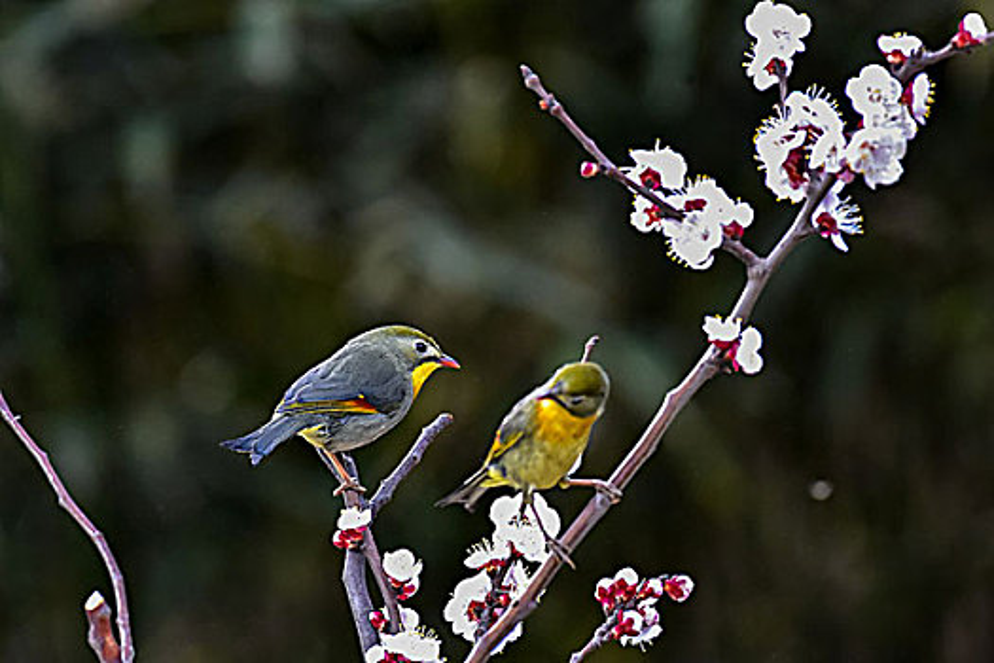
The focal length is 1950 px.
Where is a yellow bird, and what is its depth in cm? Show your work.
Position in the image: (542, 438)
Endpoints: (468, 510), (606, 374)
Apparent size = √((606 - 468)² + (510 - 374)²) = 194 px
True size ≈ 9.6 cm
Distance from the camera = focal length · true size / apparent size = 1950 · 9.6 / 194 = 96.5 cm
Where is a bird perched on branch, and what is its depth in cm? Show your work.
Position in the image: (351, 394)
Endpoints: (250, 457), (436, 343)
Apparent size = √((436 - 250)² + (457 - 343)²) = 218 px
True size ≈ 12.5 cm
Distance from the camera = focal length · true size / apparent size = 1950 · 12.5 / 218 = 111.8 cm
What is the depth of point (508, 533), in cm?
106.3
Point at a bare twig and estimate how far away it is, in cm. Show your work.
Position in the image: (593, 146)
Endpoints: (521, 74), (680, 218)
Apparent size = √((680 - 521)² + (218 - 74)²) = 215 px
True size ≈ 11.1 cm
Distance from the camera = focal length · true size / apparent size = 1950 · 11.1 / 215 = 100.7 cm
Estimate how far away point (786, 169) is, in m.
1.012
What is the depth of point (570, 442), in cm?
96.6
